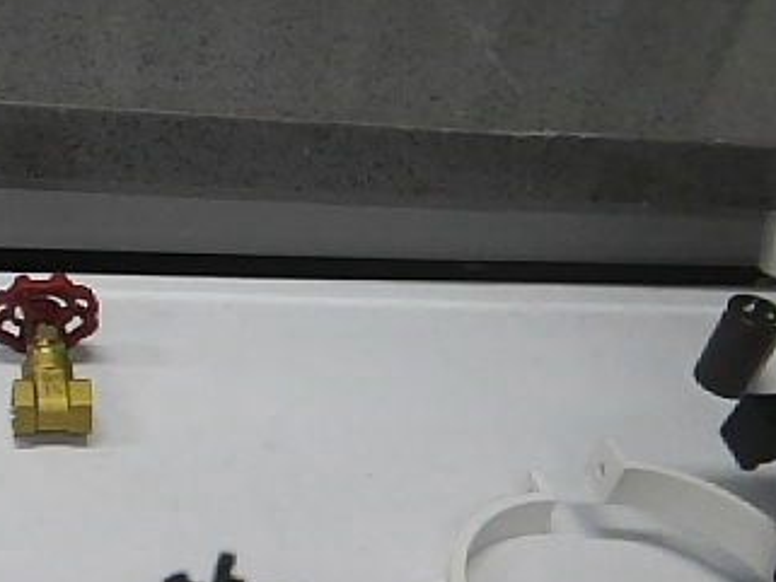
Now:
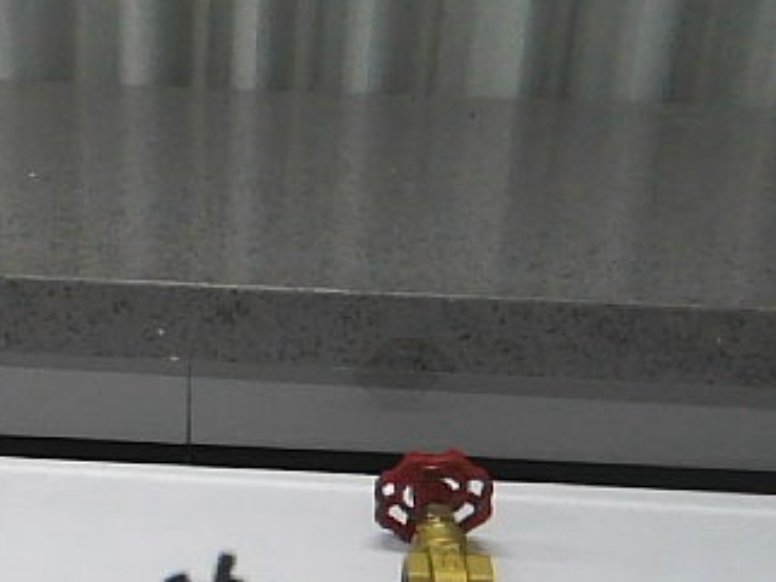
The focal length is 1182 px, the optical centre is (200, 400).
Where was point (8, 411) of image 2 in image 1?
out of view
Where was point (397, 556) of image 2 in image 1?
[8, 371]
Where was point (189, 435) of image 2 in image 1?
out of view
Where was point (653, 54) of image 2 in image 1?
out of view
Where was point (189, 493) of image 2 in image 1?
out of view
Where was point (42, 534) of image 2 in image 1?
out of view
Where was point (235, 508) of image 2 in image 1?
out of view
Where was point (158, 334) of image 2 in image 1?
out of view
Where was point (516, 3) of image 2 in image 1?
out of view
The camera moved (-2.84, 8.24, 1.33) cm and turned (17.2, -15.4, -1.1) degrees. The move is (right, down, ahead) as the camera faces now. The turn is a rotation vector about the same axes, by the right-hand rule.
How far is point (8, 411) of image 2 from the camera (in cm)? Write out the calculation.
In image 1: out of view, so can't triangulate
Estimated depth ≈ 60.9 cm
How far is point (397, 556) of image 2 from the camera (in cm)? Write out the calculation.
In image 1: (8, 371)
Lens distortion: small
Corrected for the turn = (8, 371) rotated by (-17.2, 15.4, 1.1) degrees = (326, 735)
Shift in y = 735 - 556 = 179 px
Pixels from centre = 735 - 400 = 335 px
Depth = (focal length * move down - pixels from centre * move ahead) / shift = (1182 * 8.24 - 335 * 1.33) / 179 = (9739.68 - 445.55) / 179 = 9294.13 / 179 = 51.9 cm
